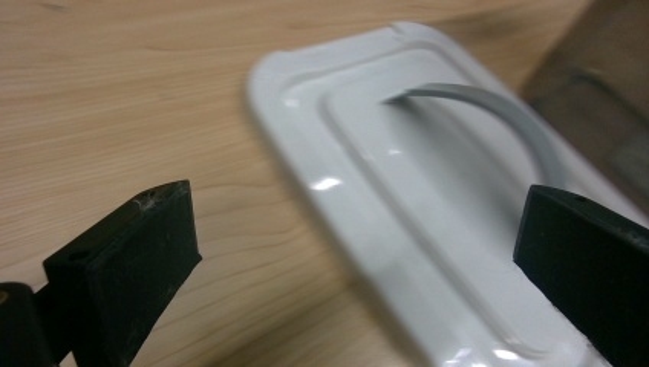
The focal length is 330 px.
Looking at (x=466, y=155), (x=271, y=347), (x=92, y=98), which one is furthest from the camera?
(x=466, y=155)

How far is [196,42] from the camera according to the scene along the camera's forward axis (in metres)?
0.20

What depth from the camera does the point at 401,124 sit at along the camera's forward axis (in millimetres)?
204

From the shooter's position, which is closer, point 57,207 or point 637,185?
point 57,207

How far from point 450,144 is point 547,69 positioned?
149 millimetres

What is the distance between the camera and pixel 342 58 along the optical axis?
22.3 centimetres

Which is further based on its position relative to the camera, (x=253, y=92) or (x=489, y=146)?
(x=489, y=146)

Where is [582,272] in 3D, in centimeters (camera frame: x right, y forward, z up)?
(5.4, 6.8, -1.9)

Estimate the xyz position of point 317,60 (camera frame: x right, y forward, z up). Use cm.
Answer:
(-0.3, 21.7, 8.0)

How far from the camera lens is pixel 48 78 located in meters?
0.16

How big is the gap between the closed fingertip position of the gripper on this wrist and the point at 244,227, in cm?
6.0

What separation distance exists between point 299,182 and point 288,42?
108 millimetres

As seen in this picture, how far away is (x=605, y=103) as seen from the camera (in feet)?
0.88

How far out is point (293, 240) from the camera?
151 mm

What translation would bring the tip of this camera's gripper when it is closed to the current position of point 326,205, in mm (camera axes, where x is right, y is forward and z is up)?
(-9, 51, -5)

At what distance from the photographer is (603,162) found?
22.8 cm

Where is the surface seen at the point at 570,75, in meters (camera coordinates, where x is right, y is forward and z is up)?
(0.210, 0.278, 0.091)

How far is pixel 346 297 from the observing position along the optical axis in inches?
5.65

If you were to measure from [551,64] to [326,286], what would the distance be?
0.28 m

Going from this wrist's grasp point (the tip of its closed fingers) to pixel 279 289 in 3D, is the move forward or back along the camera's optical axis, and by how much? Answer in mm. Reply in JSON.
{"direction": "forward", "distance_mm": 26}

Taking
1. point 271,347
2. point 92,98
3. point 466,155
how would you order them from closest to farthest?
1. point 271,347
2. point 92,98
3. point 466,155

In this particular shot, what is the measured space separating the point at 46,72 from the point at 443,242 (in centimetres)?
21.8

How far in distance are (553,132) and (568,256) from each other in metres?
0.20

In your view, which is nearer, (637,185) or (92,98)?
(92,98)

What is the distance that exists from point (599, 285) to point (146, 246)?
9.1 centimetres

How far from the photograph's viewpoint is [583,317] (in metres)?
0.07

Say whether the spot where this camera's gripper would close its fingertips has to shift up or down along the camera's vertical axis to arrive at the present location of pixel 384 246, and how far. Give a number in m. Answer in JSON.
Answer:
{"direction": "down", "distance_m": 0.024}
